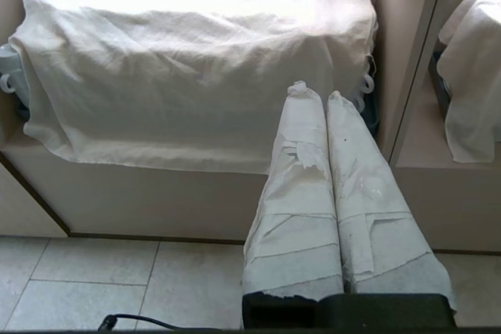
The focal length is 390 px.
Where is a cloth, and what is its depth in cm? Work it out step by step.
Location: (162, 61)
Opposite edges: (25, 74), (361, 79)
Span in pixels = sqrt((361 - 25)^2 + (79 - 74)^2) = 336 px
Physical span ≈ 67.3 cm
Distance = focal length * physical span / span in pixels = 390 * 67.3 / 336 = 78.1 cm
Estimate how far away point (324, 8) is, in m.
0.78
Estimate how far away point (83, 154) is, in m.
0.81
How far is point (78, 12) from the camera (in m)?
0.78
